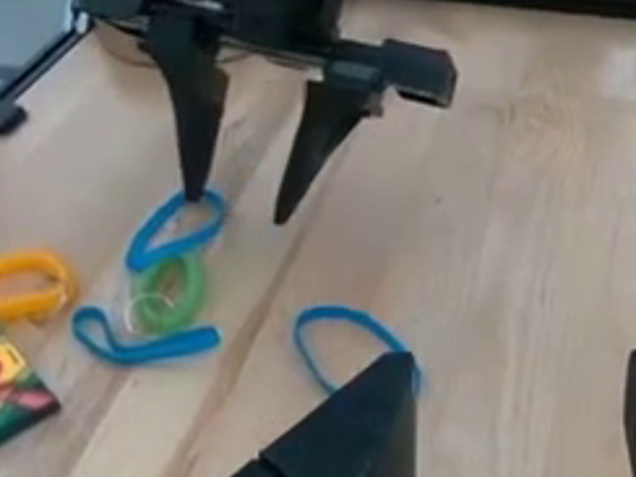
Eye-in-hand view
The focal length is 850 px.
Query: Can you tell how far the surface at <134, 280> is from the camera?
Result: 44.8 cm
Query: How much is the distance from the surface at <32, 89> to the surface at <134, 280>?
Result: 22.8 cm
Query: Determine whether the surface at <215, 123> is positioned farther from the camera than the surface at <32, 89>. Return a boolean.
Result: false
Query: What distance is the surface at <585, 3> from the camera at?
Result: 63.9 cm
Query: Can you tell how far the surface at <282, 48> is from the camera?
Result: 38.3 cm
